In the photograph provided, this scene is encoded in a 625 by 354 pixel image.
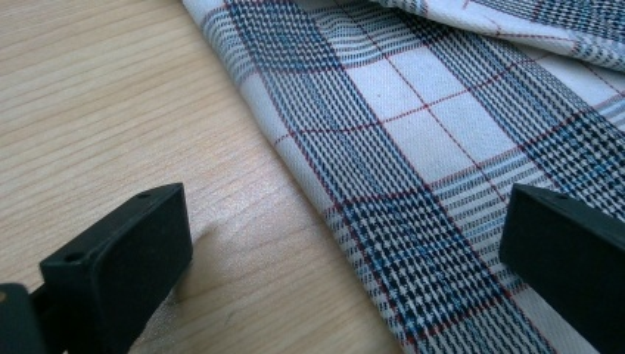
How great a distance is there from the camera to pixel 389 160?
0.348ft

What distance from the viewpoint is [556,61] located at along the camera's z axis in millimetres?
125

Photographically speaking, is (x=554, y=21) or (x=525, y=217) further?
(x=554, y=21)

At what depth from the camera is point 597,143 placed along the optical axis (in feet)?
0.36

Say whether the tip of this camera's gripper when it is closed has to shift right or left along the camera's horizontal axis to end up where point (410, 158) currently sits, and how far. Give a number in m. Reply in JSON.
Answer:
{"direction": "right", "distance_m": 0.023}

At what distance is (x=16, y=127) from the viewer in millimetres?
116

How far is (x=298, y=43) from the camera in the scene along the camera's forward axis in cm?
12.5

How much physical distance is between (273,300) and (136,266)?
41 mm

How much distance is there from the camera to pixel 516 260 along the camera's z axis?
3.10 inches

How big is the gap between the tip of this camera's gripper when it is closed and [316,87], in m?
0.04

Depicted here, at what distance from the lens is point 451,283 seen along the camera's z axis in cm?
8.8

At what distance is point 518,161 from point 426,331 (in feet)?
0.21

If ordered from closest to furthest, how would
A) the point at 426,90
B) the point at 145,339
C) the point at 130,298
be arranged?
the point at 130,298
the point at 145,339
the point at 426,90

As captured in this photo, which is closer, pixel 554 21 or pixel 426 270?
pixel 426 270

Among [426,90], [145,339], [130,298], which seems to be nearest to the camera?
[130,298]

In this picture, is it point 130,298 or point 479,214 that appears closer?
point 130,298

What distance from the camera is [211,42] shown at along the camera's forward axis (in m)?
0.13

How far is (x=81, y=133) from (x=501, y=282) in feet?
0.48

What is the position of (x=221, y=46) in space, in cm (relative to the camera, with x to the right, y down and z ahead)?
(-3.5, -5.0, 12.2)

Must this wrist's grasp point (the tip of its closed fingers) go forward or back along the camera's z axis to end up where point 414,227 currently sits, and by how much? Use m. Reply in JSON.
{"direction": "back", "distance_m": 0.019}

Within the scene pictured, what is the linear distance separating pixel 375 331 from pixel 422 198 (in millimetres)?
42

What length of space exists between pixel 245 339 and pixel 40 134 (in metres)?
0.10

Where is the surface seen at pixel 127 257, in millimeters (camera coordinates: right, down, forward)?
(-35, 15, 61)

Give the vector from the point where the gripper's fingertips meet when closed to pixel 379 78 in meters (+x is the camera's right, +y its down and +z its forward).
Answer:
(0.016, -0.045, 0.009)

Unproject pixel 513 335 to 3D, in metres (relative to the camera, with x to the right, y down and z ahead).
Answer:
(0.052, 0.041, 0.083)

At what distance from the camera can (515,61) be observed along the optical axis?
12.5 cm
